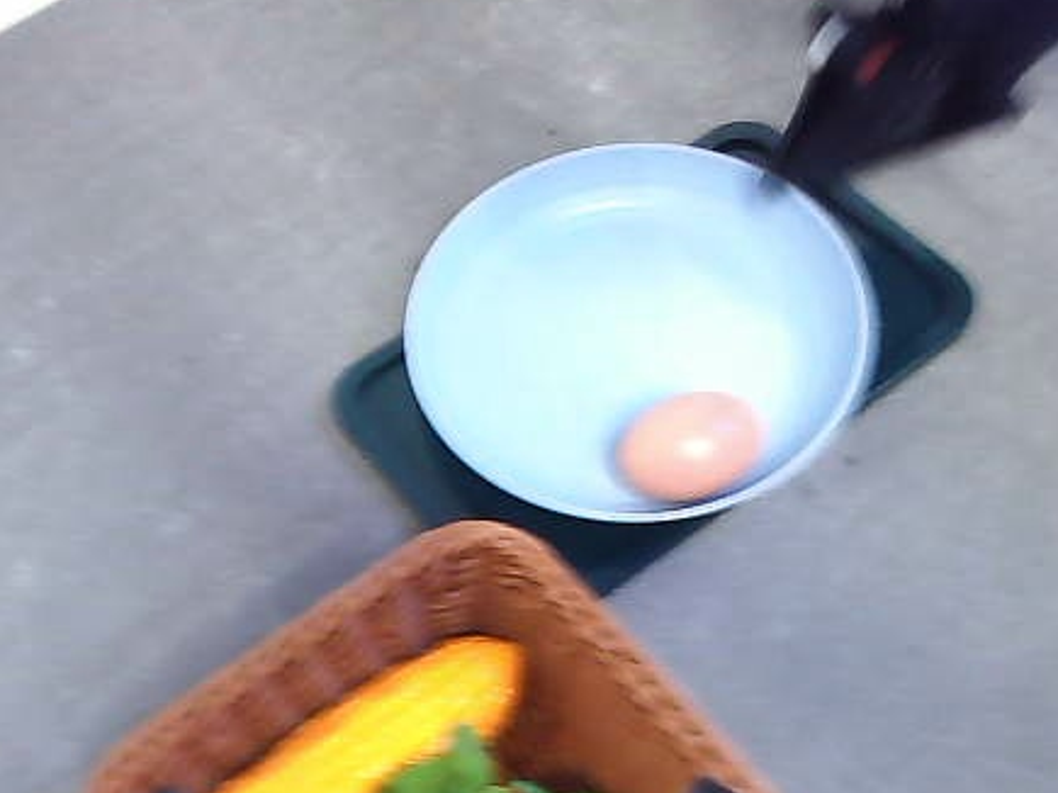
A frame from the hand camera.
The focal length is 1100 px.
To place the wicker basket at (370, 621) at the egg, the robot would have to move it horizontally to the right in the image.
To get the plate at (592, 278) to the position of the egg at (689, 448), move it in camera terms 32 mm to the right, 91 mm down and 75 mm back.
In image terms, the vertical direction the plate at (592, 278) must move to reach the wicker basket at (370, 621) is down.
